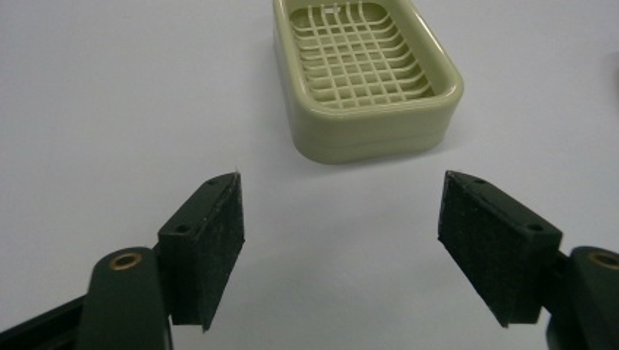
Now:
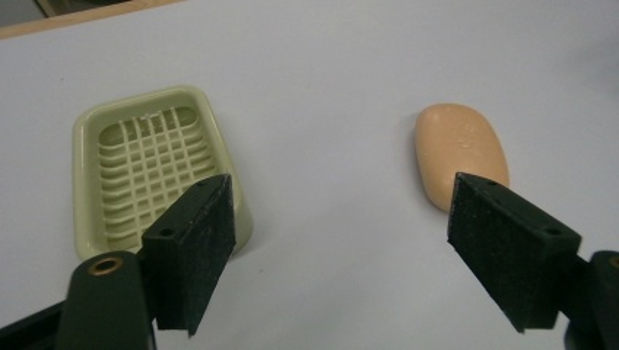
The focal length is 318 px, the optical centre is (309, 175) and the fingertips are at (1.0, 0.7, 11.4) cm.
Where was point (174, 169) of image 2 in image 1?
[372, 67]
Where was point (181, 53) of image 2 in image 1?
out of view
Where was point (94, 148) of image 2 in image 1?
[291, 26]
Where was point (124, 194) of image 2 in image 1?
[324, 80]
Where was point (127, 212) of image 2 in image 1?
[329, 95]
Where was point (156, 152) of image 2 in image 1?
[349, 45]
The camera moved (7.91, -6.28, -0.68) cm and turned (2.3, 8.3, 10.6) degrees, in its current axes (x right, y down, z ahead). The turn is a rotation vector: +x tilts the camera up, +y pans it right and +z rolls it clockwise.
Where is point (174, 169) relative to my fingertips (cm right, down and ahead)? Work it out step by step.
In image 1: (372, 67)
Lens distortion: small
Corrected for the turn = (372, 67) rotated by (-2.3, -8.3, -10.6) degrees = (306, 77)
Disparity in x = 306 - 174 = 132 px
Pixels from centre = 306 - 309 = -3 px
Depth = (focal length * move right - pixels from centre * move ahead) / disparity = (318 * 7.91 - (-3) * (-0.68)) / 132 = (2515.38 - 2.04) / 132 = 2513.34 / 132 = 19.0 cm
Right of the camera = (x - centre x) * depth / focal length = (174 - 309) * 19.0 / 318 = -8.1 cm
Down from the camera = (y - centre y) * depth / focal length = (169 - 175) * 19.0 / 318 = -0.4 cm
Offset = (right, down, depth) - fingertips = (-8.1, -0.4, 19.0) - (1.0, 0.7, 11.4) = (-9.1, -1.1, 7.6) cm
Is that point where the fingertips would close? no
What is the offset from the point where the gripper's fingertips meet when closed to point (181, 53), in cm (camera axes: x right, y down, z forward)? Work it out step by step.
In image 1: out of view, so can't triangulate
Depth by eye: about 29.6 cm
Right of the camera: about -12.0 cm
Down from the camera: about -11.5 cm
Offset = (right, down, depth) - fingertips = (-12.0, -11.5, 29.6) - (1.0, 0.7, 11.4) = (-13.0, -12.2, 18.2) cm
Is that point where the fingertips would close? no
